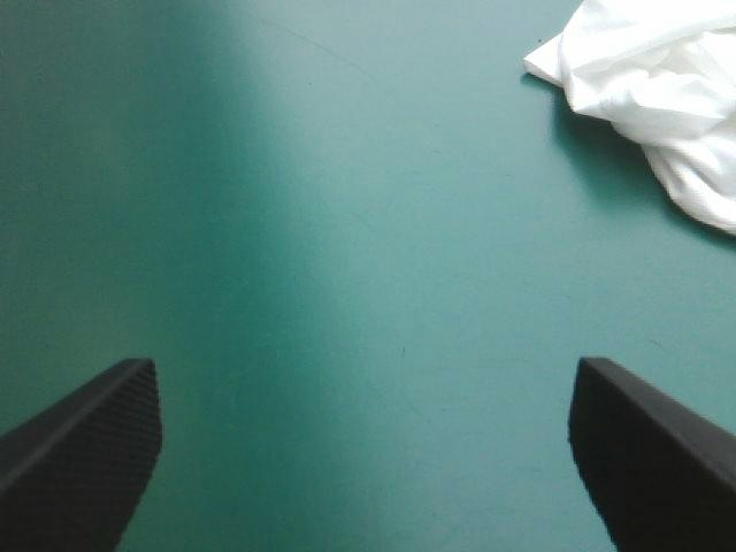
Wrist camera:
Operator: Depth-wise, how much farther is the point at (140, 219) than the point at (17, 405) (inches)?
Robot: 2.5
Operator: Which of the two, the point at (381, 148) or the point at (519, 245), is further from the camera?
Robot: point at (381, 148)
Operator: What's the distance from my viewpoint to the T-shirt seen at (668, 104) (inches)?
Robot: 12.1
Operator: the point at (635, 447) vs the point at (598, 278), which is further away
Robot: point at (598, 278)
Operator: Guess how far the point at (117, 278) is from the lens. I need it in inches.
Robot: 12.1
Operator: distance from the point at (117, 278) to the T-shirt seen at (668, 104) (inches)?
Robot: 12.2
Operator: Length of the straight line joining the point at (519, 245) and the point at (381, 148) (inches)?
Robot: 4.2
